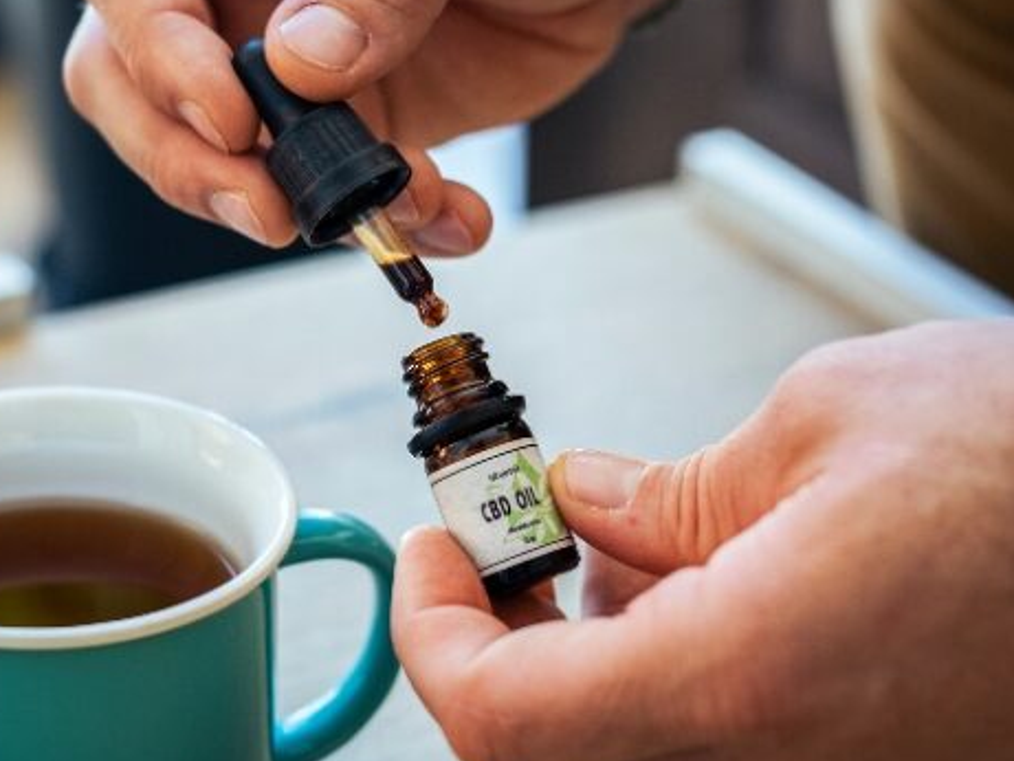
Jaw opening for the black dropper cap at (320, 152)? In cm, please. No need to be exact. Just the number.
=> 2
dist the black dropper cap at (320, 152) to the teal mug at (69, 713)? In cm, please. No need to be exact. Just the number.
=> 12
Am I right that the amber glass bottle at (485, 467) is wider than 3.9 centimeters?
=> no
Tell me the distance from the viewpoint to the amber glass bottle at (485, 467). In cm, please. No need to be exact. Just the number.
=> 50
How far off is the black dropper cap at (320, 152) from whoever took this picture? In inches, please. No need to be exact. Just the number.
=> 21
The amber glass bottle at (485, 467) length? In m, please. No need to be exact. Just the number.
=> 0.05
